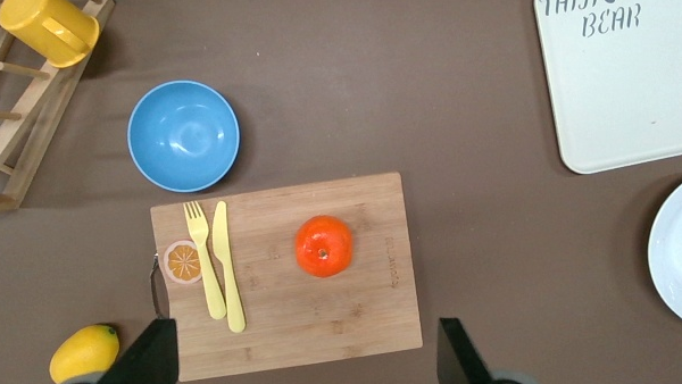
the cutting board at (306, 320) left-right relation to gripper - left
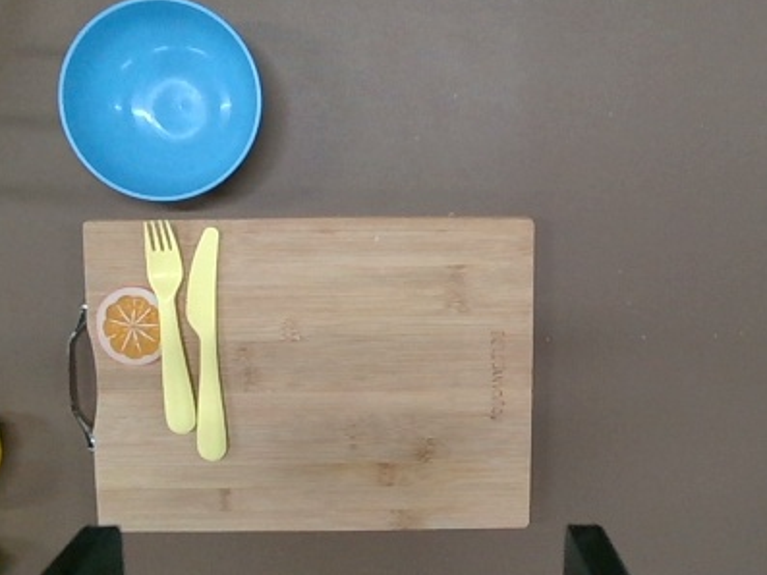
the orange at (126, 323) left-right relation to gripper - left
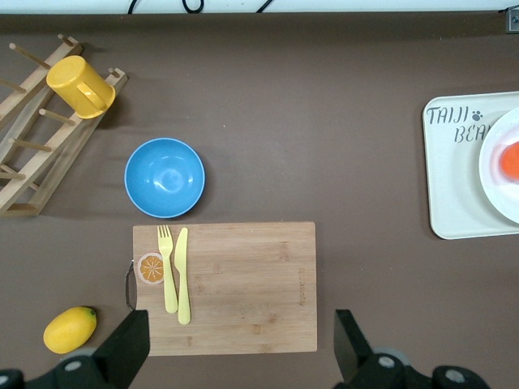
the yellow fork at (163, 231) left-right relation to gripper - left
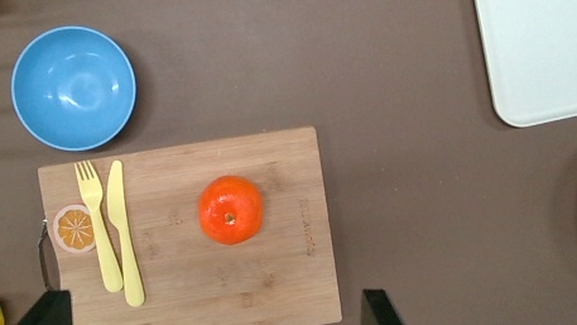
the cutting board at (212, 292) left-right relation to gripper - left
